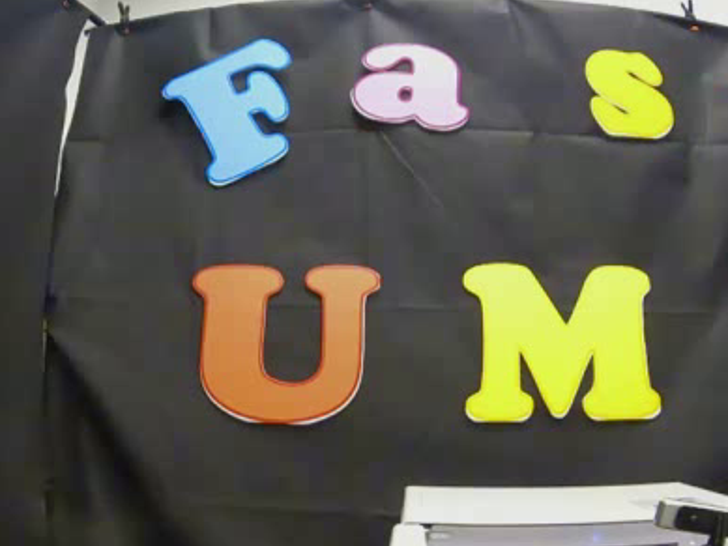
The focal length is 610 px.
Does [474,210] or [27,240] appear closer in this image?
[27,240]

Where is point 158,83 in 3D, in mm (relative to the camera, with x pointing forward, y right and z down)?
(1123, -394, -456)

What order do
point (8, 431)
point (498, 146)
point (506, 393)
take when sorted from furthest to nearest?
point (498, 146) → point (506, 393) → point (8, 431)

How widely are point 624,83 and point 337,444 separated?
997mm

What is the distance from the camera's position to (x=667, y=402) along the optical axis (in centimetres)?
89.6

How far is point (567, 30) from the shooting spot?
1.171 metres

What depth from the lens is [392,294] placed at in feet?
3.249

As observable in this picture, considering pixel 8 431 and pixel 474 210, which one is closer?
pixel 8 431

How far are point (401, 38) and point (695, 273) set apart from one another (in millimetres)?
757

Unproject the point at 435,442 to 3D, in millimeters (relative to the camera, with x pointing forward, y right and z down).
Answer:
(902, 119, 294)

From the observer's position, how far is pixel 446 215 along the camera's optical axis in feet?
3.416

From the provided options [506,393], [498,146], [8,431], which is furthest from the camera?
[498,146]

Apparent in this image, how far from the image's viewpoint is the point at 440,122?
1.105 m

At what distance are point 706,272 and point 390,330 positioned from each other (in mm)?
601

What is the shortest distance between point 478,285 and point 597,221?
274 millimetres

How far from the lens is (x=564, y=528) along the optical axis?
18.43 inches

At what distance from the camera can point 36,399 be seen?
2.769 ft

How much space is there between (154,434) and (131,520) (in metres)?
0.173

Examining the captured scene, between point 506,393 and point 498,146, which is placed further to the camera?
point 498,146

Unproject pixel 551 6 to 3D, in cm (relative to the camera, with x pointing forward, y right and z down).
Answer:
(119.3, 45.3, -69.0)

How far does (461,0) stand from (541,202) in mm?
558

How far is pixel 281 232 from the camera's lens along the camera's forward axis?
102.5 cm

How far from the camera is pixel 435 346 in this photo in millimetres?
959
